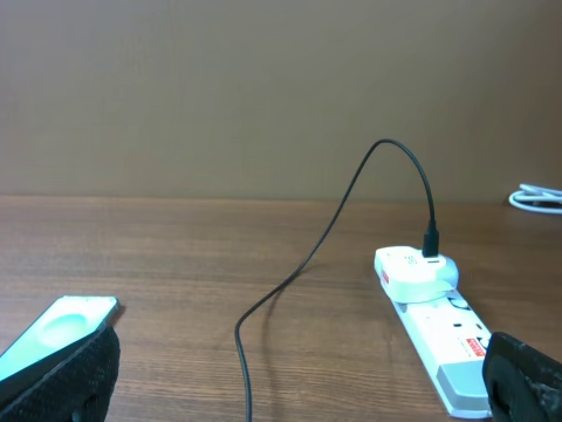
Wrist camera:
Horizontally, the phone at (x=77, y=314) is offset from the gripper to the left.
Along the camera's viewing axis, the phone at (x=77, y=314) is 37.1 centimeters out.
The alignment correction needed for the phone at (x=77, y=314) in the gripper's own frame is 22.2 centimeters to the left and 17.7 centimeters down.
